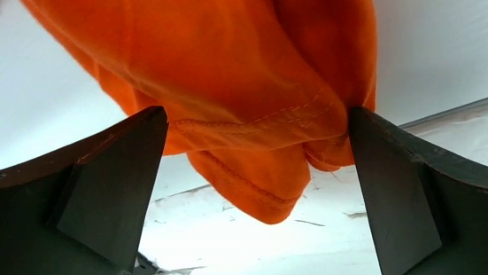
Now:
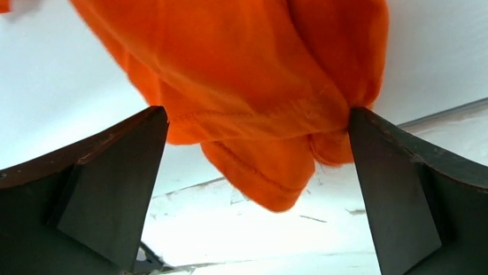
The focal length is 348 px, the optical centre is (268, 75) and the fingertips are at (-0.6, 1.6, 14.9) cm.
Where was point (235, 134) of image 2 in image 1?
[223, 144]
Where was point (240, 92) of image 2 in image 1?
[224, 101]
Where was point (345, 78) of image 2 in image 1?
[340, 80]
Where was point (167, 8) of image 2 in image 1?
[135, 11]
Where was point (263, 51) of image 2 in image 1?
[247, 55]
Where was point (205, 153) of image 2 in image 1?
[192, 163]
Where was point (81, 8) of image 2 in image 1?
[36, 13]
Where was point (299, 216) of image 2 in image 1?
[295, 220]
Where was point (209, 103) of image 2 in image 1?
[191, 112]
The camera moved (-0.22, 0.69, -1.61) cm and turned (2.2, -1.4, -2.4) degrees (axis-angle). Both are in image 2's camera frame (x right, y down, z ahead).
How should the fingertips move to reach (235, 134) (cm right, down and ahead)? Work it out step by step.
In image 1: (223, 144)
Lens distortion: small
Without the rotation = (223, 144) rotated by (-2.2, 1.4, 2.4) degrees = (228, 156)
Shift in y = 156 - 134 = 22 px
Pixels from centre = 156 - 75 = 81 px
Depth = (focal length · move down - pixels from centre · move ahead) / shift = (348 · 0.69 - 81 · (-1.61)) / 22 = (240.12 - (-130.41)) / 22 = 370.53 / 22 = 16.8 cm
Right of the camera = (x - centre x) · depth / focal length = (235 - 268) · 16.8 / 348 = -1.6 cm
Down from the camera = (y - centre y) · depth / focal length = (134 - 75) · 16.8 / 348 = 2.8 cm
From the fingertips = (right, down, depth) - fingertips = (-1.6, 2.8, 16.8) - (-0.6, 1.6, 14.9) = (-1.0, 1.2, 1.9) cm
Would closing now pinch that exact spot? no
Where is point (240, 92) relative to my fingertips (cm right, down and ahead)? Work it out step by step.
In image 1: (224, 101)
Lens distortion: small
Without the rotation = (224, 101) rotated by (-2.2, 1.4, 2.4) degrees = (231, 113)
Shift in y = 113 - 92 = 21 px
Pixels from centre = 113 - 75 = 38 px
Depth = (focal length · move down - pixels from centre · move ahead) / shift = (348 · 0.69 - 38 · (-1.61)) / 21 = (240.12 - (-61.18)) / 21 = 301.3 / 21 = 14.3 cm
Right of the camera = (x - centre x) · depth / focal length = (240 - 268) · 14.3 / 348 = -1.2 cm
Down from the camera = (y - centre y) · depth / focal length = (92 - 75) · 14.3 / 348 = 0.7 cm
From the fingertips = (right, down, depth) - fingertips = (-1.2, 0.7, 14.3) - (-0.6, 1.6, 14.9) = (-0.6, -0.9, -0.6) cm
Would closing now pinch that exact spot? maybe
